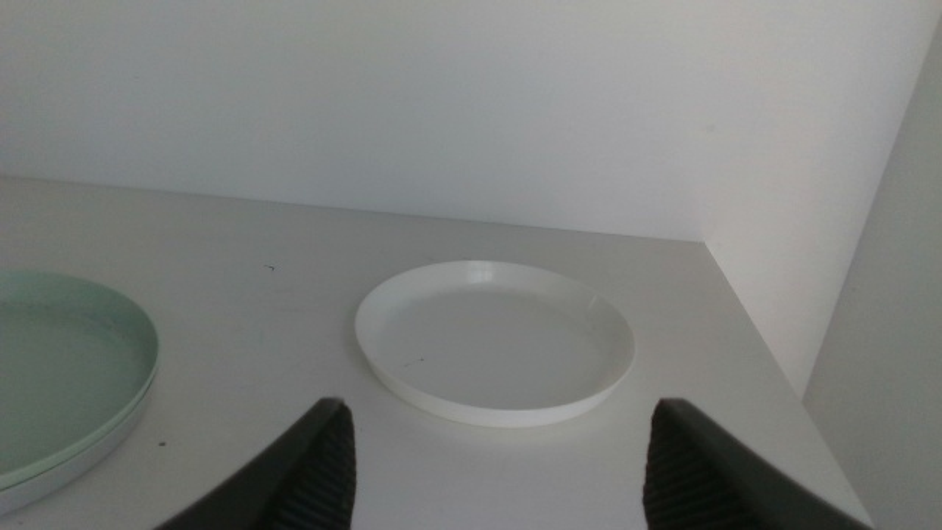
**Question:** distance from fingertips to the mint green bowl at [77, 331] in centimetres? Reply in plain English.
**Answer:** Measured at the fingertips, my distance to the mint green bowl at [77, 331] is 40.3 centimeters.

